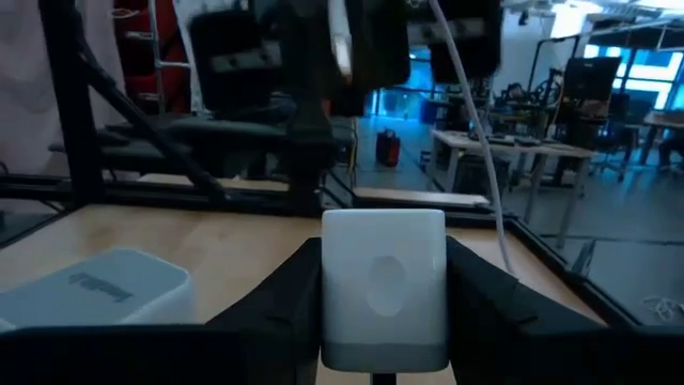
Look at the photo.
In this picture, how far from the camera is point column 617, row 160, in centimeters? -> around 439.7 cm
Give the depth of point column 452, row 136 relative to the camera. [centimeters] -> around 262.8 cm
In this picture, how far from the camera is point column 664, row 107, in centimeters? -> around 408.7 cm
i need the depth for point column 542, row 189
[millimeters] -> around 3702 mm
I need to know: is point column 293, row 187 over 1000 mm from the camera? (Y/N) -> N
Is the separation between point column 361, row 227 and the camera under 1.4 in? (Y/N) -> N
